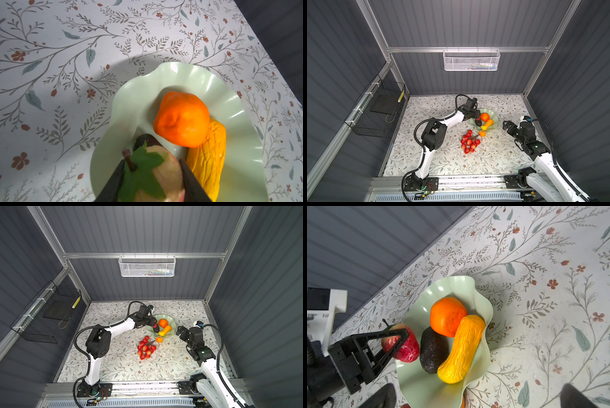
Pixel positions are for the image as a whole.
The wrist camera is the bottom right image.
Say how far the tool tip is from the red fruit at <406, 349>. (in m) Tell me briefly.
My estimate: 0.238 m.

